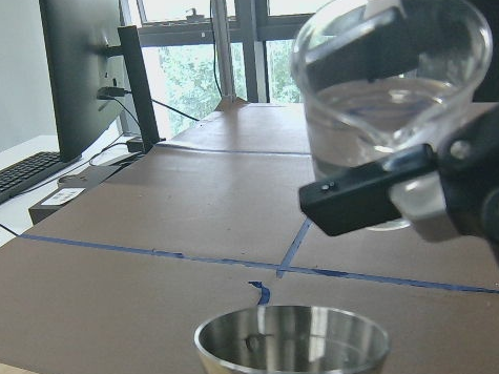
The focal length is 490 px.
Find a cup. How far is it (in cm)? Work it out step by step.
Position in the image: (390, 67)
Edges: (303, 94), (490, 51)
Span in pixels = sqrt((490 - 303)^2 + (94 - 51)^2) = 192 px
Physical span ≈ 5.3 cm
Depth = focal length * physical span / span in pixels = 490 * 5.3 / 192 = 13.5 cm
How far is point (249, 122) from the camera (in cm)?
115.2
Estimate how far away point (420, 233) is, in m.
0.131
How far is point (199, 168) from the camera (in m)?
0.899
